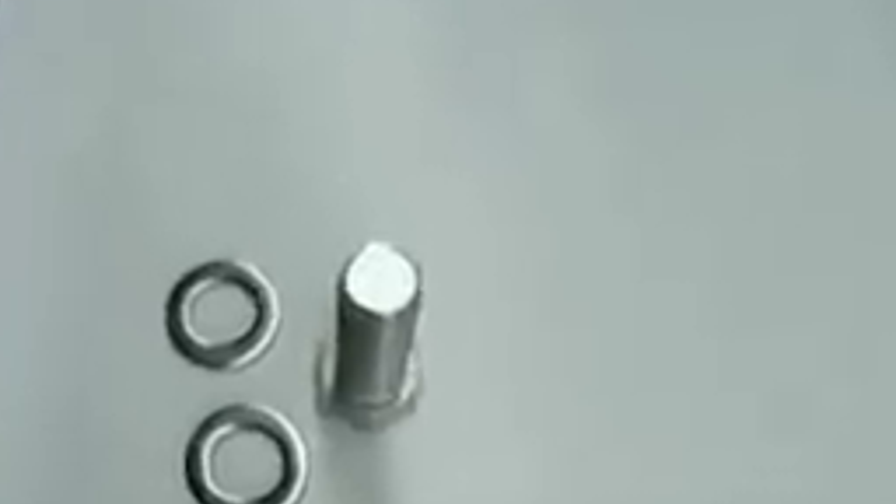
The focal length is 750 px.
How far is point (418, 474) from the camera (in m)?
0.213
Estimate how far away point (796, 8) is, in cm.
33.7
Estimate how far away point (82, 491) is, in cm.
20.1
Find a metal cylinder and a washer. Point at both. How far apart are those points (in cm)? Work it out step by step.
Metal cylinder: at (379, 288), depth ≈ 16.3 cm
Washer: at (215, 355), depth ≈ 22.3 cm
Gap across the image ≈ 5.6 cm
Depth gap = 22.3 - 16.3 = 6.0 cm
Distance = √(gap across the image² + depth gap²) = √(5.6² + 6.0²) = 8.2 cm
